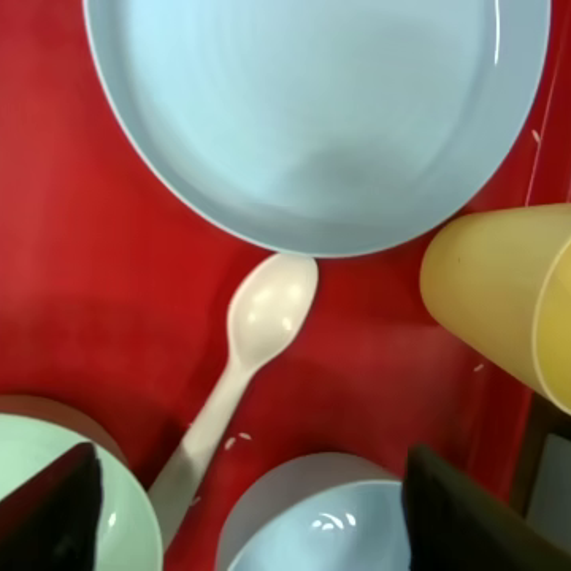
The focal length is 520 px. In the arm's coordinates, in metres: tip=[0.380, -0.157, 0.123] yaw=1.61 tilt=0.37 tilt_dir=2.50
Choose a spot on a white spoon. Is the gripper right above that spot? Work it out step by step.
White spoon: pixel (272, 302)
Spot straight below the gripper: (180, 315)
Offset right in the image ≈ 0.037 m
Offset up in the image ≈ 0.007 m
Image right, in the arm's axes = (cos(yaw), sin(yaw)) = (cos(1.61), sin(1.61)) = (-0.039, 0.999)
Image up, in the arm's axes = (-sin(yaw), cos(yaw)) = (-0.999, -0.039)
Move = offset right × image right + offset up × image up = 0.037 × (-0.039, 0.999) + 0.007 × (-0.999, -0.039) = (-0.008, 0.037) m
New position = tip + move = (0.380, -0.157) + (-0.008, 0.037) = (0.372, -0.120) m
Distance to move = √((-0.008)² + 0.037²) = 0.038 m
Lined up (within 0.02 m)? 0.038 ≥ 0.02, so no
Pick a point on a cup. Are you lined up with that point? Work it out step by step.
Cup: pixel (567, 286)
Spot straight below the gripper: (180, 315)
Offset right in the image ≈ 0.165 m
Offset up in the image ≈ 0.013 m
Image right, in the arm's axes = (cos(yaw), sin(yaw)) = (cos(1.61), sin(1.61)) = (-0.039, 0.999)
Image up, in the arm's axes = (-sin(yaw), cos(yaw)) = (-0.999, -0.039)
Move = offset right × image right + offset up × image up = 0.165 × (-0.039, 0.999) + 0.013 × (-0.999, -0.039) = (-0.019, 0.164) m
New position = tip + move = (0.380, -0.157) + (-0.019, 0.164) = (0.361, 0.007) m
Distance to move = √((-0.019)² + 0.164²) = 0.165 m
Lined up (within 0.02 m)? 0.165 ≥ 0.02, so no
